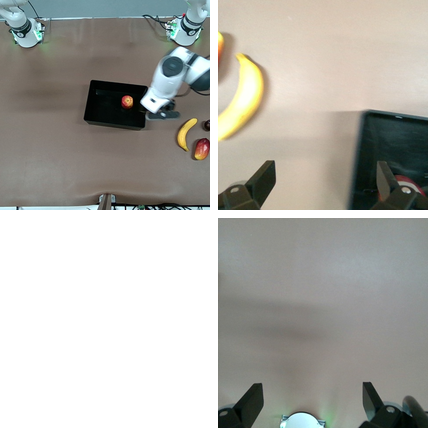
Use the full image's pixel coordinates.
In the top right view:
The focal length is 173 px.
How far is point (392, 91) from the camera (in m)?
0.340
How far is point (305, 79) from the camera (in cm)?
35.0
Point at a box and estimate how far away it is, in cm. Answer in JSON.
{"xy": [415, 122], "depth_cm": 33.7}
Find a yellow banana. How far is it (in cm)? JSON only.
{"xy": [237, 105], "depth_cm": 32.4}
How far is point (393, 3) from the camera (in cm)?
33.0
